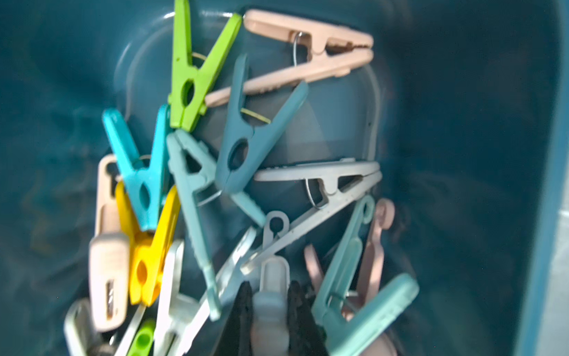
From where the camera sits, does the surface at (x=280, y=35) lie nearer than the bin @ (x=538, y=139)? No.
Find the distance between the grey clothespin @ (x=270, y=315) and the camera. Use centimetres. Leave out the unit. 8
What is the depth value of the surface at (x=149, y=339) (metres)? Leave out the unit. 0.12
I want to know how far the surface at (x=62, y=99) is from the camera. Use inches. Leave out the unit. 3
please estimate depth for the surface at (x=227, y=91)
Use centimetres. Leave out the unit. 10
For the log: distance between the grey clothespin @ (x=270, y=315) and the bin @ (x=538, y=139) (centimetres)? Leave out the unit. 9
